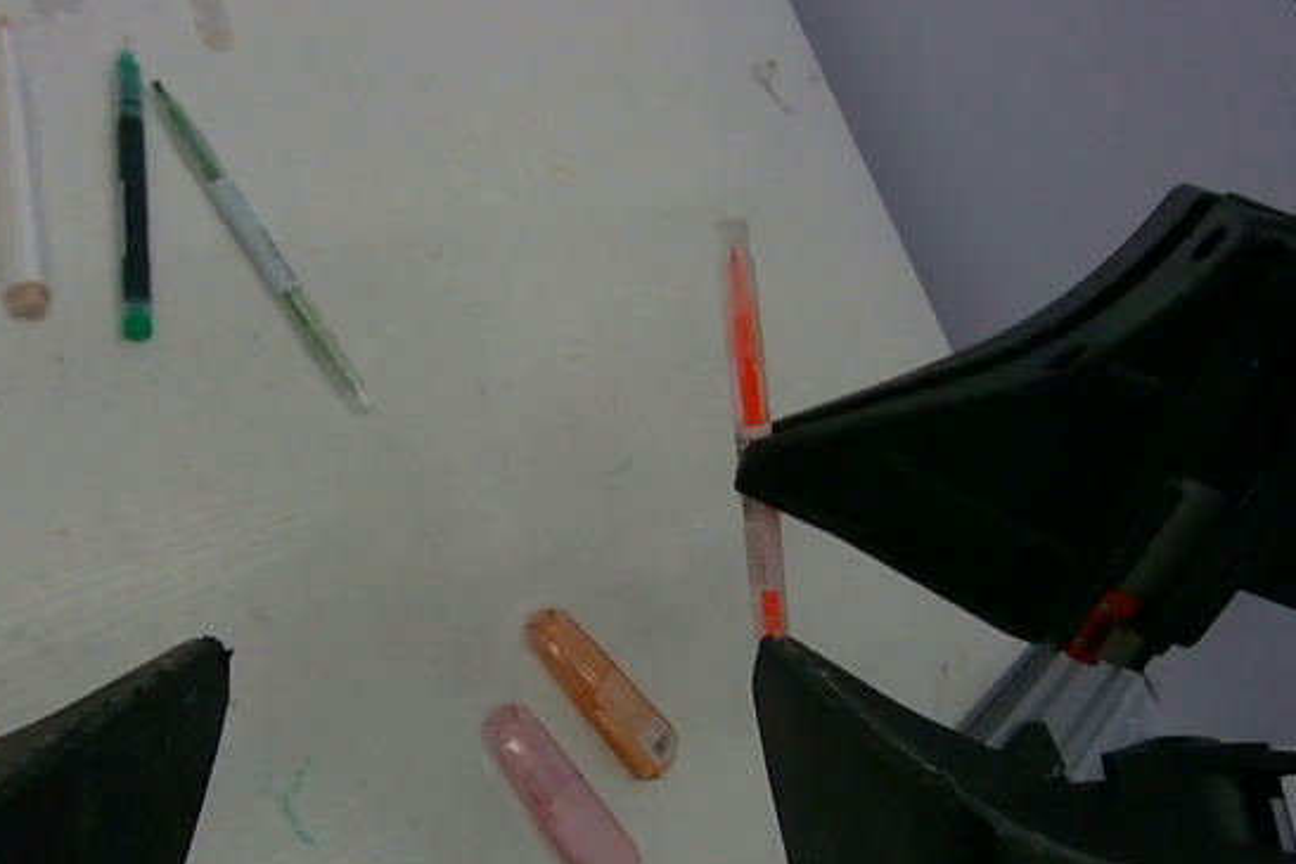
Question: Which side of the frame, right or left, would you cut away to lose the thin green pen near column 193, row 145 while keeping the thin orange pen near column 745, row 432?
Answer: left

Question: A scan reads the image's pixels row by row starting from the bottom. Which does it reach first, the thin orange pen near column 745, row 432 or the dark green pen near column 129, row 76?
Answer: the thin orange pen

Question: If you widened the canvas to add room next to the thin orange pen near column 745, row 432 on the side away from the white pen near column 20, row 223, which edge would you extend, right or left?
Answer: right

